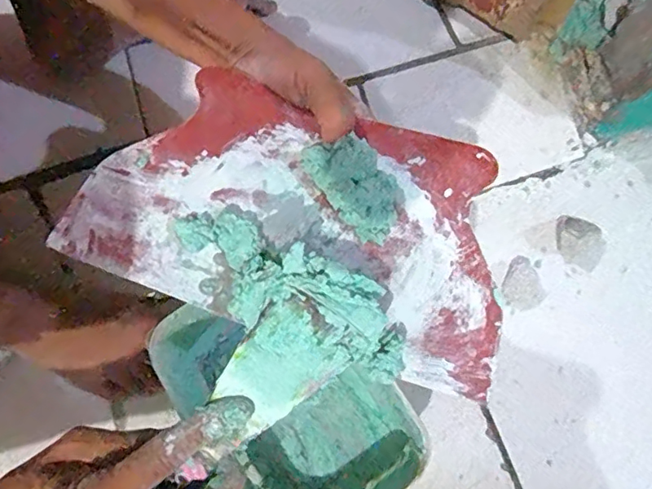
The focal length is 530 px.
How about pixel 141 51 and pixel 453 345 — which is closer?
pixel 453 345

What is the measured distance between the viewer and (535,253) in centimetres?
49.0

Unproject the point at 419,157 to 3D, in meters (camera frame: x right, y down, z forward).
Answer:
(0.054, -0.050, 0.307)

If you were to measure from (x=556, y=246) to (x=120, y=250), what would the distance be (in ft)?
1.289

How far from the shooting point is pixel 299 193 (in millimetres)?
288

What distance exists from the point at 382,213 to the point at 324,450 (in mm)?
246

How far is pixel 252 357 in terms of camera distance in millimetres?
257

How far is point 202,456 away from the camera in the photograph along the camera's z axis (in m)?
0.274

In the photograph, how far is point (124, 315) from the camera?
1.479 ft

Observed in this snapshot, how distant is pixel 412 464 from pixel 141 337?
0.245m

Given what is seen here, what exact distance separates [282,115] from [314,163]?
47mm

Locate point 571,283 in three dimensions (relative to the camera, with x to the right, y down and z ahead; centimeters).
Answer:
(22.4, 3.5, 48.2)

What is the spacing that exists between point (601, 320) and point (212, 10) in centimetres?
40.8

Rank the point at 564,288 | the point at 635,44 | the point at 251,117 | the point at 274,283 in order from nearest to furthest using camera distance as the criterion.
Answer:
the point at 274,283
the point at 251,117
the point at 635,44
the point at 564,288

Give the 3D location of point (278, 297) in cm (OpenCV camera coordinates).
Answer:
(-2.2, 2.4, 24.4)

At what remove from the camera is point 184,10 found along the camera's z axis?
1.093ft

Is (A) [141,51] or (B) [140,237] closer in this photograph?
(B) [140,237]

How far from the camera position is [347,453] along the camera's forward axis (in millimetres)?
439

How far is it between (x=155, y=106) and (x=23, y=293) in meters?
0.203

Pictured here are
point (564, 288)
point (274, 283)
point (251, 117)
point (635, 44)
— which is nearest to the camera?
point (274, 283)

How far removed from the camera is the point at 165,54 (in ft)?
1.632

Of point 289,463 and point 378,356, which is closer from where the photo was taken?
point 378,356

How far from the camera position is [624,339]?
18.39 inches
